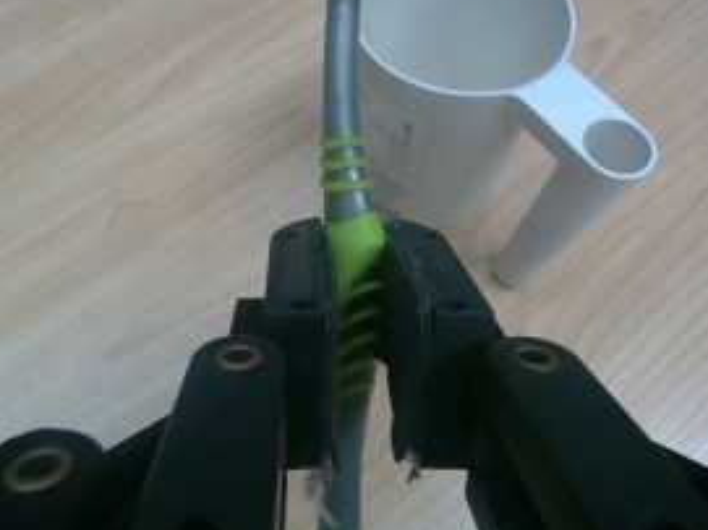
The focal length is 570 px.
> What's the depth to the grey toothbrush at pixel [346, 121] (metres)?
0.100 m or so.
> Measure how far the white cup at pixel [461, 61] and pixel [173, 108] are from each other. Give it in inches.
They're about 5.7 in apart.
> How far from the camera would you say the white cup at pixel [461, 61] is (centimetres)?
Approximately 24.0 cm.
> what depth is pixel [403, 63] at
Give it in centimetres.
I'd say 23.9 cm.
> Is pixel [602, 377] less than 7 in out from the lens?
No
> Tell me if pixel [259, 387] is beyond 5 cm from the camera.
Yes
